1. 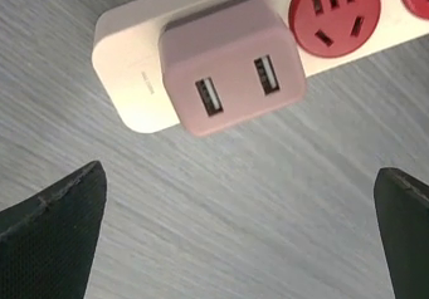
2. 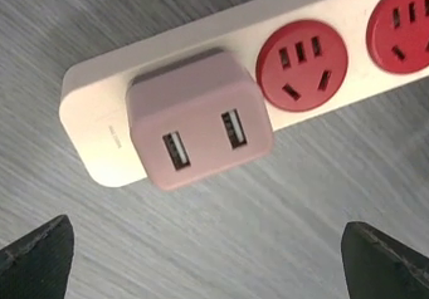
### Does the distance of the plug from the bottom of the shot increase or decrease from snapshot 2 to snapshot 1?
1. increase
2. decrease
1.

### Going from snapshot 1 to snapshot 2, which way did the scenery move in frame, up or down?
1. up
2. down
2.

